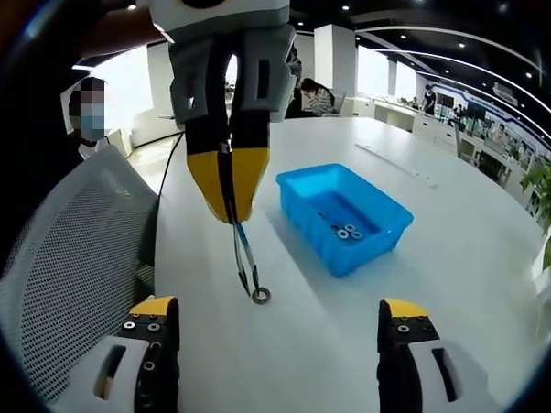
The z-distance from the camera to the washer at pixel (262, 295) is 0.184 m.
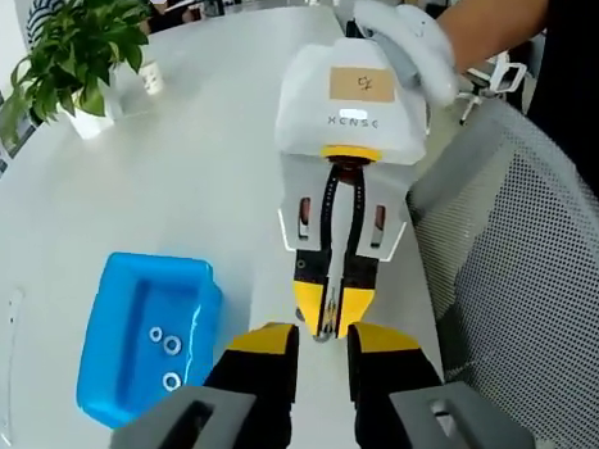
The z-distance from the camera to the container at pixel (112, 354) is 0.198 m.
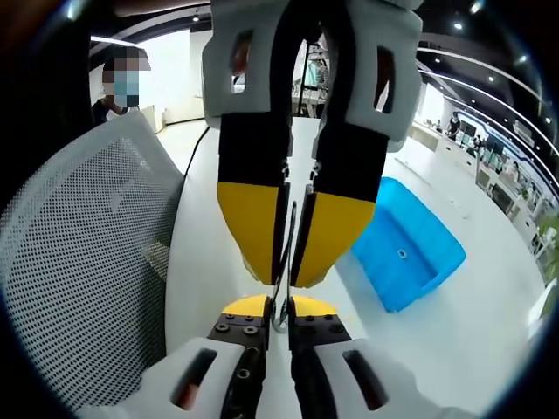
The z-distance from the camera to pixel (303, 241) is 0.064 m.
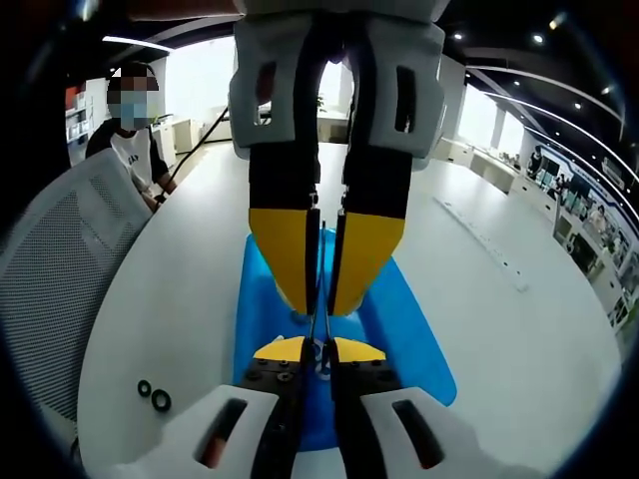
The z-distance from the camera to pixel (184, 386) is 0.109 m.
